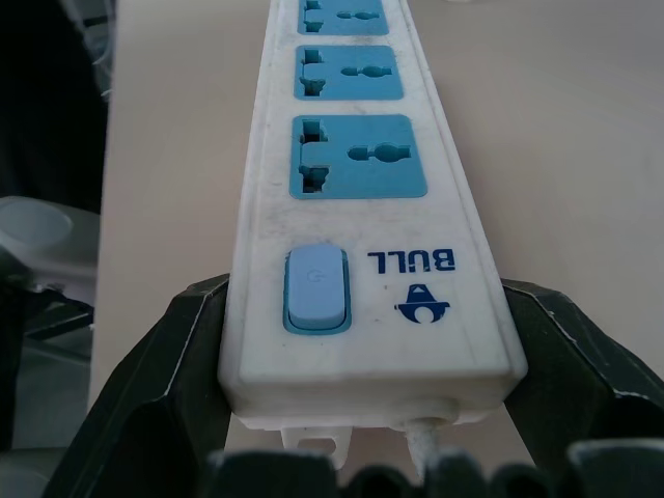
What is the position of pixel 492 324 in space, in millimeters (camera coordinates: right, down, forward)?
(30, 14, 74)

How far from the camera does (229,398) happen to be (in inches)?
2.85

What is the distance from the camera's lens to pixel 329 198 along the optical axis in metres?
0.094

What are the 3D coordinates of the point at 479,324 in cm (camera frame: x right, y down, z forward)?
(2.8, 1.4, 7.4)

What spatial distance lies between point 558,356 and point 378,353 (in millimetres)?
29

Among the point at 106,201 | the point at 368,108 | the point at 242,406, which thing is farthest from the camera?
the point at 106,201

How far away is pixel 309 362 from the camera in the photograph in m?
0.071

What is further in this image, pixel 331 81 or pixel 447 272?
pixel 331 81

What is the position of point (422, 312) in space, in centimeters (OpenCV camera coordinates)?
(1.8, 1.2, 7.6)

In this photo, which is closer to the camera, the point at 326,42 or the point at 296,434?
the point at 296,434

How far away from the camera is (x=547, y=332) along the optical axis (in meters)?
0.070

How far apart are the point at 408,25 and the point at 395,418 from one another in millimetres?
132

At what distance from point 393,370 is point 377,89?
84 millimetres

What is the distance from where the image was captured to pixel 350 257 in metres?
0.083

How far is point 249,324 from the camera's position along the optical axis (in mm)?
75

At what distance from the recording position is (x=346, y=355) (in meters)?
0.071

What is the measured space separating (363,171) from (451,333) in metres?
0.045

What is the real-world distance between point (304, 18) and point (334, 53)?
0.088 ft

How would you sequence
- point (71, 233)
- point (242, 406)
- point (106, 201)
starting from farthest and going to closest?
point (71, 233) > point (106, 201) > point (242, 406)

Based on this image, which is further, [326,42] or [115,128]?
[115,128]

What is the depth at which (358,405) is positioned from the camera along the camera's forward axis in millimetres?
75

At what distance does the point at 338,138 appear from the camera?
10.7 cm
